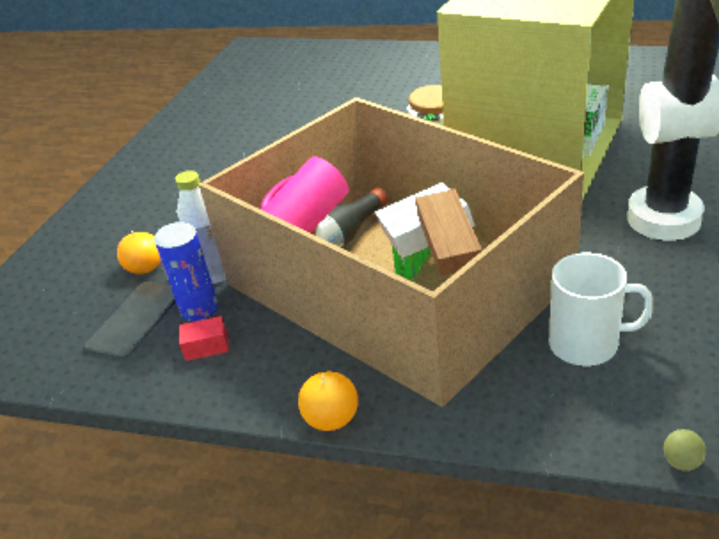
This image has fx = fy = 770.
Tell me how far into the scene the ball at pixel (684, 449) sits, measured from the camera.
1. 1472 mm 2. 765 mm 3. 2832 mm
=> 2
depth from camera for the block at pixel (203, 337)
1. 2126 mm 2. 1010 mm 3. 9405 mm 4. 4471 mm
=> 2
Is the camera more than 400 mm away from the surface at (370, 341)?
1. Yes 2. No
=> 1
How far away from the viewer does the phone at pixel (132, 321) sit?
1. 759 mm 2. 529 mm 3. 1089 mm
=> 3
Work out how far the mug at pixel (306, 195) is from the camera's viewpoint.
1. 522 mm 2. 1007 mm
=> 2
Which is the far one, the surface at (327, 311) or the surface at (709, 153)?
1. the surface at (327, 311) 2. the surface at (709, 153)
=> 2
